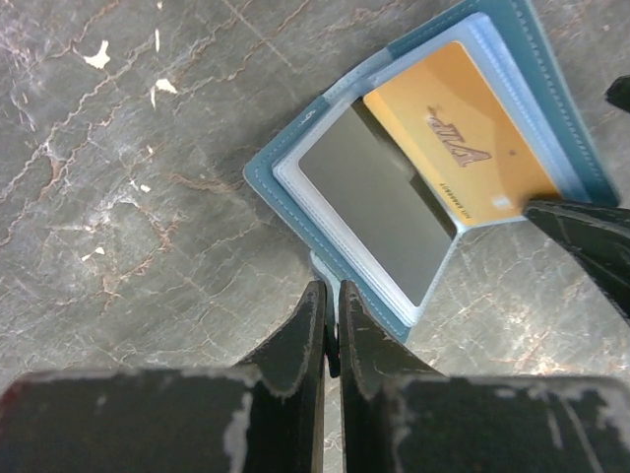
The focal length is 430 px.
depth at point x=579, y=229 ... 16.1 centimetres
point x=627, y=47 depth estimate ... 24.2 centimetres
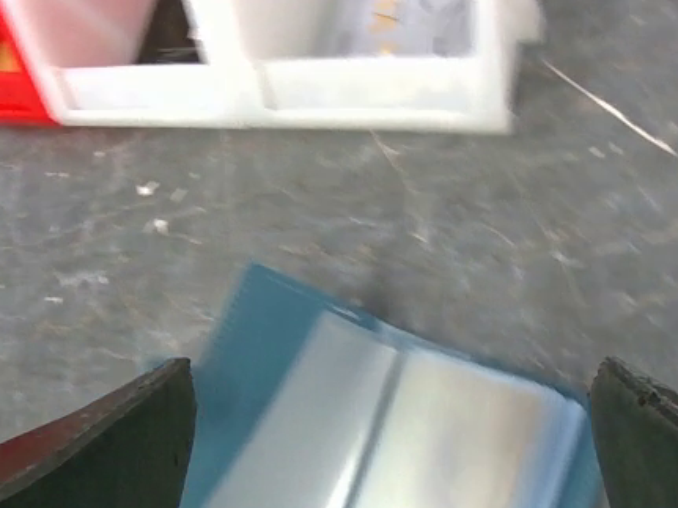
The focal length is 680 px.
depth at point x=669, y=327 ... 23.0 centimetres
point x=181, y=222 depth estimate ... 35.0 centimetres
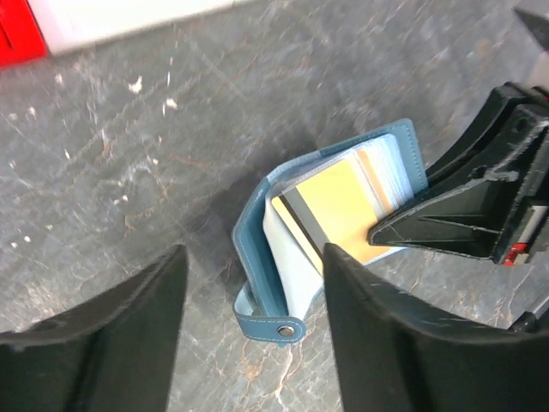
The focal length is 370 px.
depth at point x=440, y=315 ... 8.2 centimetres
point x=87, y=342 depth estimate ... 6.1 centimetres
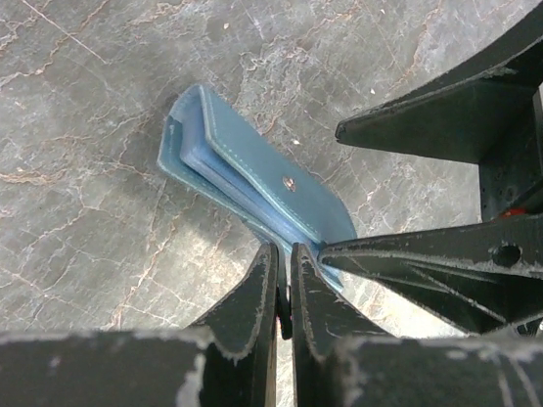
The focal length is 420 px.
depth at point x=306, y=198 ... 19.2 centimetres
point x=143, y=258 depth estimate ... 21.2 centimetres
